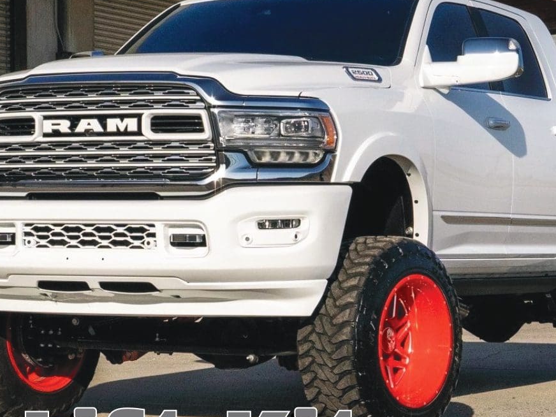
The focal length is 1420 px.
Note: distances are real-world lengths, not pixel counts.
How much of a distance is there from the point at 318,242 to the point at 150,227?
2.21 ft

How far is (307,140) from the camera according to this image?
5677 millimetres

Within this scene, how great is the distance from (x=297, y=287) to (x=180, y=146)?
2.41ft

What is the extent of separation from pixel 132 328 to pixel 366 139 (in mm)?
1389

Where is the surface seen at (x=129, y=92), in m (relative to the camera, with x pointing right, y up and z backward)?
(-0.61, 0.48, -5.82)

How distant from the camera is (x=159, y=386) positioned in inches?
340

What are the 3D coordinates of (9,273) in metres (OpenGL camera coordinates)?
(-1.14, -0.28, -6.02)

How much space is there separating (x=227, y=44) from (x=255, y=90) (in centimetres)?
158

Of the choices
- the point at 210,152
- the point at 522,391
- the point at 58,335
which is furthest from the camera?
the point at 522,391

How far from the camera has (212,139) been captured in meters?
5.65

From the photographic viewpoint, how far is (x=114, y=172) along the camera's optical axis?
581cm

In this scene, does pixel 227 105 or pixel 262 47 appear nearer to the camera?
pixel 227 105

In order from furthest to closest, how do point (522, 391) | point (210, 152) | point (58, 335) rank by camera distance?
point (522, 391) > point (58, 335) > point (210, 152)

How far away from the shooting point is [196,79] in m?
5.75

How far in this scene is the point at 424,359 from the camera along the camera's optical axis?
625 centimetres

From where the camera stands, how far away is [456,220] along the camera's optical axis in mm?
6804

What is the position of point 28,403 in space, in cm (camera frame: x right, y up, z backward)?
(-119, -93, -680)

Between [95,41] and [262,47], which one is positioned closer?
[262,47]

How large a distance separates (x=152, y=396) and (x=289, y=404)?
833mm

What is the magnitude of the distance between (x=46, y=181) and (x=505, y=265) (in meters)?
2.65

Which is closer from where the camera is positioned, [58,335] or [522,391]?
[58,335]

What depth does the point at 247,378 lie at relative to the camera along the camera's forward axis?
364 inches

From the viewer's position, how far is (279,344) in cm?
609
